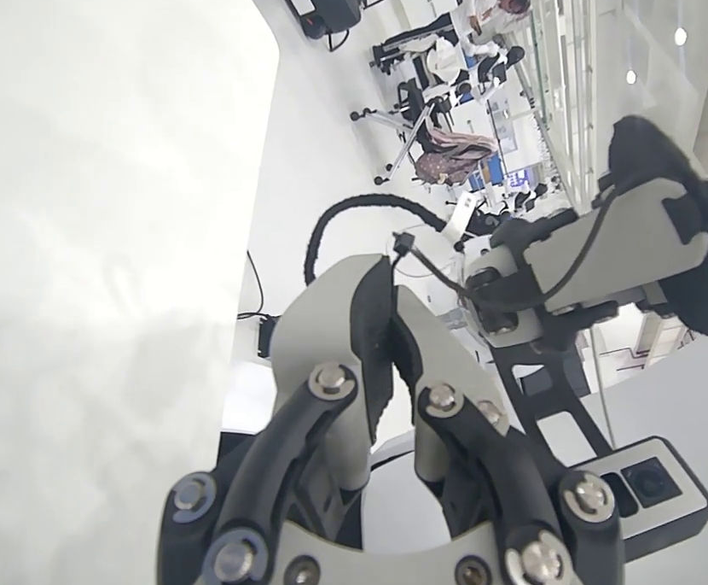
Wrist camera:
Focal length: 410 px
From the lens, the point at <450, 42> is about 3.249 m away.
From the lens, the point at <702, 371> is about 0.312 m away.
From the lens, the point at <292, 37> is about 2.290 m away.
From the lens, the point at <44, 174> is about 0.233 m away.
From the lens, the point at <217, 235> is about 0.355 m away.
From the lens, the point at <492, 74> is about 3.632 m away.
